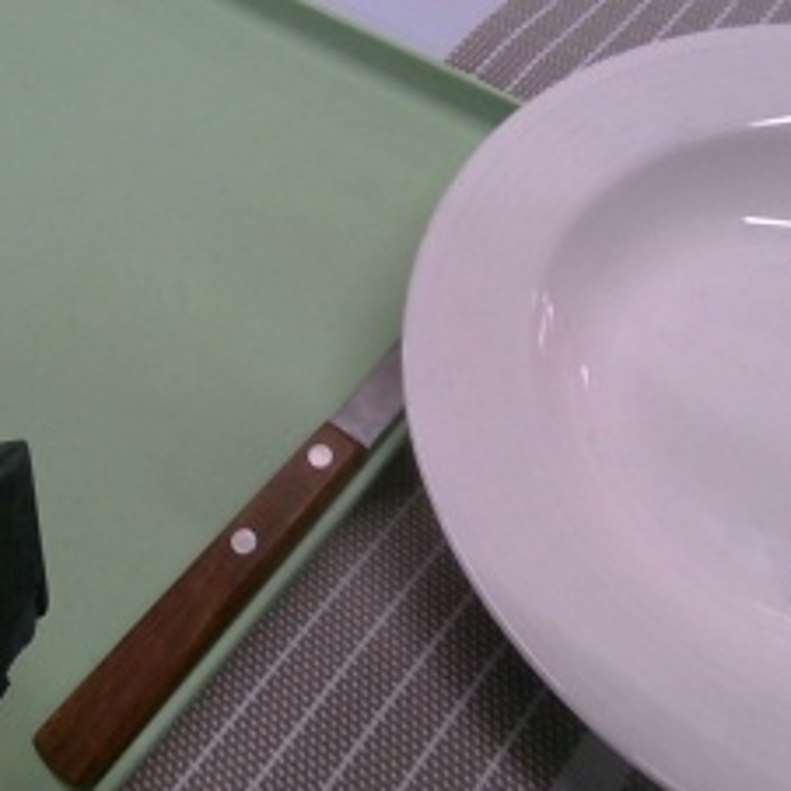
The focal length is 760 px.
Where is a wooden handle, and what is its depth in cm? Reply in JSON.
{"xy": [208, 582], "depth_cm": 17.5}
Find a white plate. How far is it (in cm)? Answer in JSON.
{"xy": [764, 369], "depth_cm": 19.7}
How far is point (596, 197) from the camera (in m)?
0.200
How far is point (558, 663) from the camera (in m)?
0.145
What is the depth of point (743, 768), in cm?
13.6
